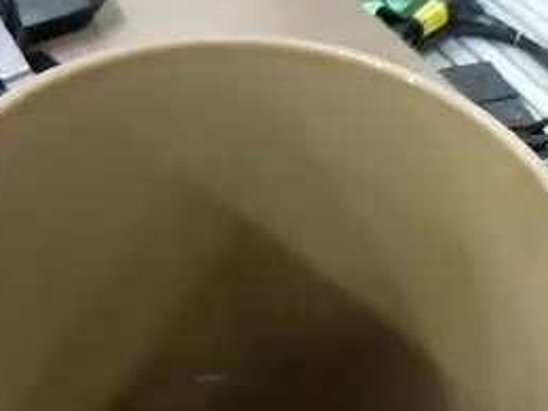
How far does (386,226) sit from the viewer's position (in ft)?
0.429

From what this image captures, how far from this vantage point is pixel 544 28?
0.800 metres

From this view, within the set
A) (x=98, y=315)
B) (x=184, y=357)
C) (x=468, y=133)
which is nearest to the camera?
(x=468, y=133)

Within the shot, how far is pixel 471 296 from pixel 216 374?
6.6cm

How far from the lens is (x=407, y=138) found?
120 millimetres

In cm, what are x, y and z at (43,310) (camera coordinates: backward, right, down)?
(-12.4, -3.9, 1.7)

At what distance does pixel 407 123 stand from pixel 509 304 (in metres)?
0.032

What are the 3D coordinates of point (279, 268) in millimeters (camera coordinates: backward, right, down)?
(-146, 1, 12)

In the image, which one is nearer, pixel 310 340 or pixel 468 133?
pixel 468 133

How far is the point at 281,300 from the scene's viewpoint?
0.494ft

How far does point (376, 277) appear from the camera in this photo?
137mm

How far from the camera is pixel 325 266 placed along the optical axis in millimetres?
142

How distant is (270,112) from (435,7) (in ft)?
2.212

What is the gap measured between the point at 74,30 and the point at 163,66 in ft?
1.481

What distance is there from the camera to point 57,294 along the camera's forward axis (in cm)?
12.7

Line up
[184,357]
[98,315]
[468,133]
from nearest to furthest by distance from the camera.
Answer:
[468,133] → [98,315] → [184,357]

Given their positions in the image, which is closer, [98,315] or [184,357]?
[98,315]

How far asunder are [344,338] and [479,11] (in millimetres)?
742

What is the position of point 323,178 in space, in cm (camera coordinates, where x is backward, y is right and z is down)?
(-13.2, 0.9, -0.5)

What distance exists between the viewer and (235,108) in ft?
0.416

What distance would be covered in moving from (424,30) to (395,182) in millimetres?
663

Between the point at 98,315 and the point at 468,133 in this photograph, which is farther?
the point at 98,315

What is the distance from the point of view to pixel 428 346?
0.133 meters
